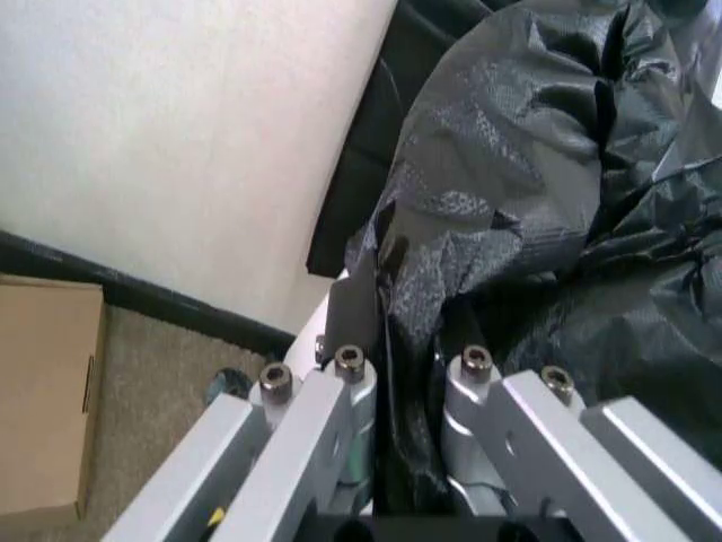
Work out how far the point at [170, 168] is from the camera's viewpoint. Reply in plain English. The distance between the lens and the point at [170, 168] is 370 mm.
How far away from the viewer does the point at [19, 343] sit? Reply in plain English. Measured from the camera, the point at [19, 343] is 380 mm away.
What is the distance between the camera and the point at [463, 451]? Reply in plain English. Looking through the camera, the point at [463, 451] is about 89 mm away.
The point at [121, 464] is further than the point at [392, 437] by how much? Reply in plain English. The depth gap between the point at [392, 437] and the farther point at [121, 464] is 324 mm.
